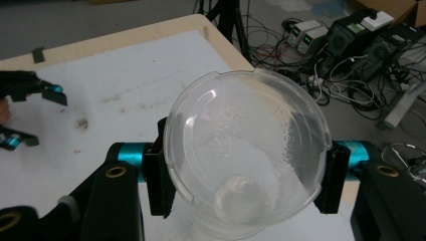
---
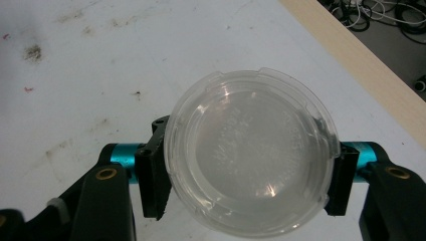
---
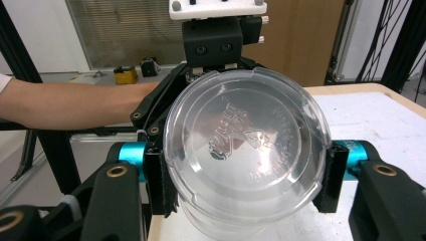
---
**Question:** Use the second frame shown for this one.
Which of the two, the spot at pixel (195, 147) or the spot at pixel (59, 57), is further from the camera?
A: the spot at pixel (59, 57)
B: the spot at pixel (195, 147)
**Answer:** A: the spot at pixel (59, 57)

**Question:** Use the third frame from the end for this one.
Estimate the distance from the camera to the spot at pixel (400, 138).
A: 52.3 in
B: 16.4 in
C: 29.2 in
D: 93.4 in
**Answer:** A: 52.3 in

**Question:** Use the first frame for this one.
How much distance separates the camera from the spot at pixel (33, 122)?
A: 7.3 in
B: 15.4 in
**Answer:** B: 15.4 in

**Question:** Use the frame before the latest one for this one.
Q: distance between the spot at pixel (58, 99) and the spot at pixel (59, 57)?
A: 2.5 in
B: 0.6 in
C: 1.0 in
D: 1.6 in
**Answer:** A: 2.5 in

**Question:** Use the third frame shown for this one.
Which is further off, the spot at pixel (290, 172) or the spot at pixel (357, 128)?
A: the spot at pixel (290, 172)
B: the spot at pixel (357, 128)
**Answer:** B: the spot at pixel (357, 128)

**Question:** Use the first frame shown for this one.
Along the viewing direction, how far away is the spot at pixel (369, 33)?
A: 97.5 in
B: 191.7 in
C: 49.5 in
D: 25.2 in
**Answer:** C: 49.5 in

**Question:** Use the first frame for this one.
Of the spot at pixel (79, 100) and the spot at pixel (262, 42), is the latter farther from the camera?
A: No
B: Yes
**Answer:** B: Yes

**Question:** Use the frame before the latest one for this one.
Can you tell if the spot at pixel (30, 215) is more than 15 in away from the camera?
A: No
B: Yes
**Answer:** A: No

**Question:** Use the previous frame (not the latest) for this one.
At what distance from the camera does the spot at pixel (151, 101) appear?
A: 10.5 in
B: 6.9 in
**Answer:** A: 10.5 in

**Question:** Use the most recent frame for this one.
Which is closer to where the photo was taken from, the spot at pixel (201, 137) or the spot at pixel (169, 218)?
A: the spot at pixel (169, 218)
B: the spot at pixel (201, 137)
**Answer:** B: the spot at pixel (201, 137)

